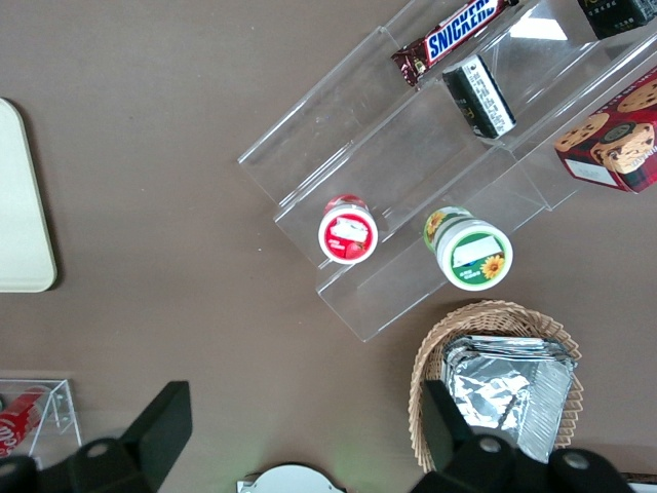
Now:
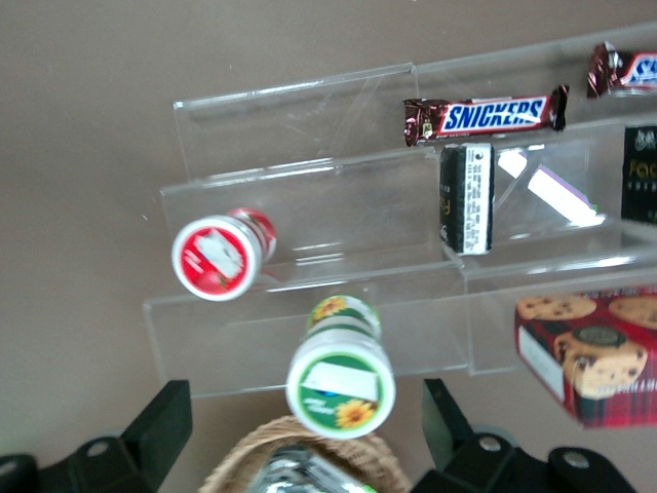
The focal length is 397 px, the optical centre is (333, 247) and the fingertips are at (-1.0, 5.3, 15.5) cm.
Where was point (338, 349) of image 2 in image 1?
[461, 235]
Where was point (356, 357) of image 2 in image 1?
[475, 233]
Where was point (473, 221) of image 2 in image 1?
[493, 111]
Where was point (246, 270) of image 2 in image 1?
[371, 229]
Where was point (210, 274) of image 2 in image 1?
[351, 246]
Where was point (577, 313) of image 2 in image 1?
[598, 127]
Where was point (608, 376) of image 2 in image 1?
[634, 152]
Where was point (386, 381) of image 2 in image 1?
[500, 236]
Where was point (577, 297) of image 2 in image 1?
[593, 116]
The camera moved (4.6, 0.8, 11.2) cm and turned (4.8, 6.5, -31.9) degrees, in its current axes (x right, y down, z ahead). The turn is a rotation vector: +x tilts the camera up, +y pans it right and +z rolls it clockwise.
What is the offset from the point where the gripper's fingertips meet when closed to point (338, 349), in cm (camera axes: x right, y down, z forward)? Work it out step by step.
Match in image 1: (461, 235)
Lens distortion: small
Without the rotation = (461, 235) rotated by (-4.8, -6.5, 31.9) degrees = (394, 323)
Parallax in x = 394 - 338 = 56 px
Pixels from centre = 394 - 333 = 61 px
Depth = (focal length * move right - pixels from centre * move ahead) / parallax = (397 * 4.6 - 61 * 11.2) / 56 = (1826.2 - 683.2) / 56 = 1143 / 56 = 20.4 cm
Right of the camera = (x - centre x) * depth / focal length = (338 - 333) * 20.4 / 397 = 0.3 cm
Down from the camera = (y - centre y) * depth / focal length = (349 - 247) * 20.4 / 397 = 5.2 cm
From the fingertips = (right, down, depth) - fingertips = (0.3, 5.2, 20.4) - (-1.0, 5.3, 15.5) = (1.3, -0.1, 4.9) cm
Between the fingers? no
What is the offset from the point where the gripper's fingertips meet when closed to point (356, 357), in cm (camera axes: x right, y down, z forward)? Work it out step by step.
Match in image 1: (475, 233)
Lens distortion: small
Without the rotation = (475, 233) rotated by (-4.8, -6.5, 31.9) degrees = (407, 328)
Parallax in x = 407 - 356 = 51 px
Pixels from centre = 407 - 333 = 74 px
Depth = (focal length * move right - pixels from centre * move ahead) / parallax = (397 * 4.6 - 74 * 11.2) / 51 = (1826.2 - 828.8) / 51 = 997.4 / 51 = 19.6 cm
Right of the camera = (x - centre x) * depth / focal length = (356 - 333) * 19.6 / 397 = 1.1 cm
Down from the camera = (y - centre y) * depth / focal length = (357 - 247) * 19.6 / 397 = 5.4 cm
From the fingertips = (right, down, depth) - fingertips = (1.1, 5.4, 19.6) - (-1.0, 5.3, 15.5) = (2.1, 0.1, 4.1) cm
Between the fingers? no
